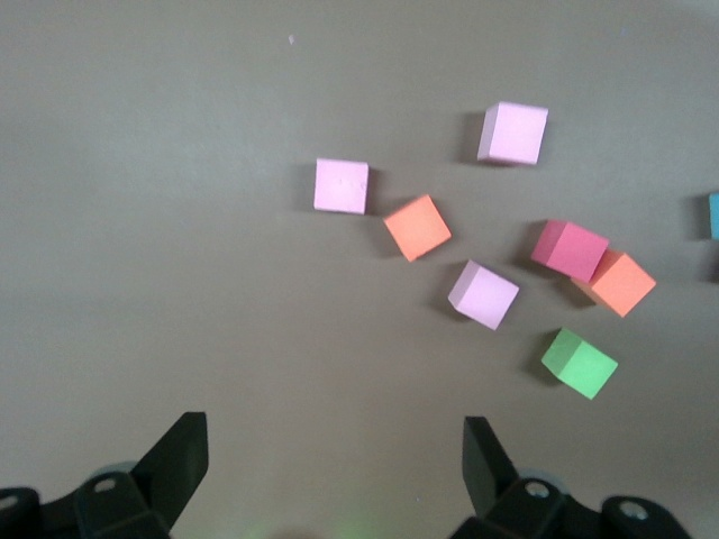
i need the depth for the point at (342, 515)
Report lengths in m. roughly 0.678 metres
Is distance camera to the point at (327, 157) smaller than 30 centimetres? no
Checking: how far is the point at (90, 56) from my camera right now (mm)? roughly 561 millimetres
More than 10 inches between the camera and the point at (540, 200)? yes
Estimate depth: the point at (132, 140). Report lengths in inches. roughly 22.8 inches
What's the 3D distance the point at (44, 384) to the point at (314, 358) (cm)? roughly 40.5 centimetres
